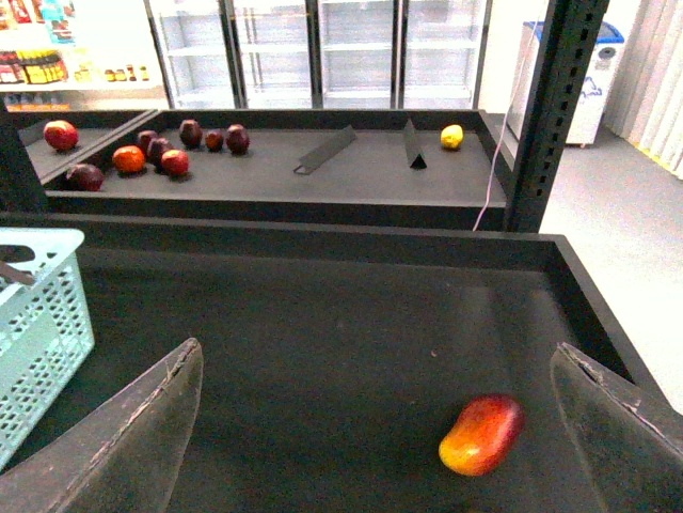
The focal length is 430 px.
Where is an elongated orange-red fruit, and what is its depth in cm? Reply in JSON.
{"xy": [482, 434], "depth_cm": 45.9}
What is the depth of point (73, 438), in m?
0.070
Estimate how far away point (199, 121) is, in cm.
155.5
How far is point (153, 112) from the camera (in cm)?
155.4
